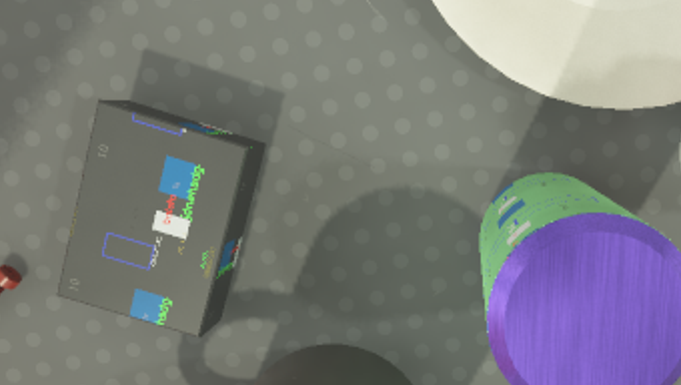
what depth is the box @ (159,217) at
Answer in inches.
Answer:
12.5 in
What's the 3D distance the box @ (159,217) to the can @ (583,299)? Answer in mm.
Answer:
175 mm
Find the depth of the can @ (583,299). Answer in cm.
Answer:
19.2 cm
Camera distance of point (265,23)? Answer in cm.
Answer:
33.2 cm
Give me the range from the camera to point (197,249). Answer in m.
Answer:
0.315 m
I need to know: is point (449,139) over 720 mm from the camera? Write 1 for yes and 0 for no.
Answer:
0
